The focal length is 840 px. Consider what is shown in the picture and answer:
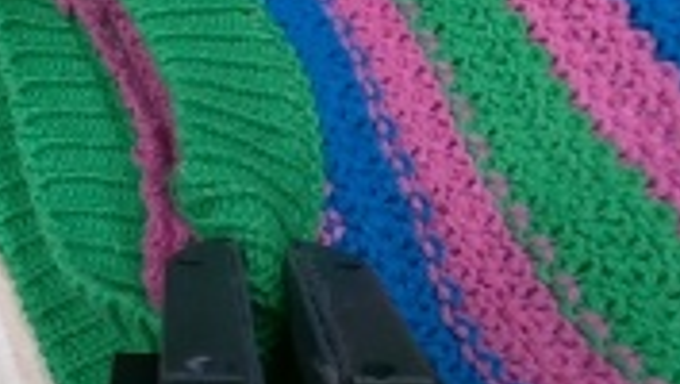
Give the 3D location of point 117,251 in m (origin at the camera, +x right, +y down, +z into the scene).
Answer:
(-0.030, 0.008, 0.108)

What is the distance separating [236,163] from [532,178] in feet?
0.127

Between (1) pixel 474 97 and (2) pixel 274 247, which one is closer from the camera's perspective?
(2) pixel 274 247

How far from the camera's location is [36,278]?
0.110m

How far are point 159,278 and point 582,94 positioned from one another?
0.208 feet

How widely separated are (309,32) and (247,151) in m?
0.029

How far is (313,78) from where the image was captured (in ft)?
0.420

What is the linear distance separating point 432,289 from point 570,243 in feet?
0.059

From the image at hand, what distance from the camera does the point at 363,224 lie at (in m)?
0.111

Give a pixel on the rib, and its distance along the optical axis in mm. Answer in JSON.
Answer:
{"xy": [228, 67], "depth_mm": 123}

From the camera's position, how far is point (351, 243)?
0.360ft

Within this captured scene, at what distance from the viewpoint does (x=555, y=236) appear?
0.364ft

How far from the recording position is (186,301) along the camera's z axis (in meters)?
0.084

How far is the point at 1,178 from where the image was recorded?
0.120 metres

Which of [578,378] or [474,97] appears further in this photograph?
[474,97]

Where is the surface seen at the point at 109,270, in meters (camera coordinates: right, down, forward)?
(-0.030, 0.010, 0.105)

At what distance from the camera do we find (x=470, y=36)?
0.133 meters
